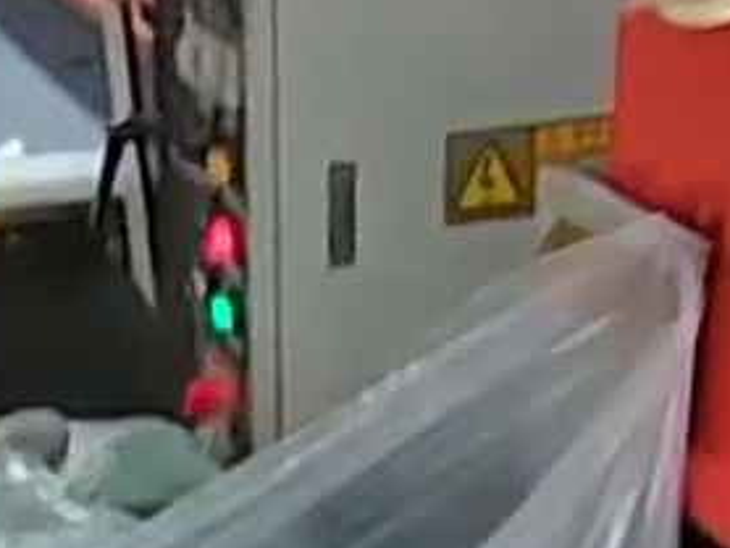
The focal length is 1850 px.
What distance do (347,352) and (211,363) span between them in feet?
0.371

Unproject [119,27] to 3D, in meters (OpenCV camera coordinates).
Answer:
(-0.208, -0.210, 1.586)

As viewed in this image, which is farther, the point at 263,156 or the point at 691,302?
the point at 263,156

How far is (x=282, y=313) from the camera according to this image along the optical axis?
143.2cm

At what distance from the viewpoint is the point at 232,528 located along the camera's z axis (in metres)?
0.972

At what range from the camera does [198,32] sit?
139.4 centimetres

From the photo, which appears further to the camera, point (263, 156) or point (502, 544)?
point (263, 156)

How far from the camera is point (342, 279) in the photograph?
143.5 centimetres

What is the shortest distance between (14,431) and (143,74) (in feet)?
1.305

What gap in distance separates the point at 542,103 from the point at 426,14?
0.110m

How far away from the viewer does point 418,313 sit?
1.453 m

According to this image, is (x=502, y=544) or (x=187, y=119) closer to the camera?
(x=502, y=544)

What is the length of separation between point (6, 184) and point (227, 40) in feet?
1.451

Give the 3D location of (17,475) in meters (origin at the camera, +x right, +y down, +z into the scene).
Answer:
(-0.213, 0.124, 1.142)

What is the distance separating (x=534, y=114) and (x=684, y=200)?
15.79 inches

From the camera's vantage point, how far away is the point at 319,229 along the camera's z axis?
4.643 feet

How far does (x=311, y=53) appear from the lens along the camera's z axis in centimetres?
134.8

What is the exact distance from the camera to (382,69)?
1363 mm

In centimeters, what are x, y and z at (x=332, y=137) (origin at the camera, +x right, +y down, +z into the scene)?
(-2.4, -10.2, 138.9)

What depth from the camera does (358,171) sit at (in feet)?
4.597

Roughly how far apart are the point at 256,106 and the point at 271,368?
20.9 centimetres
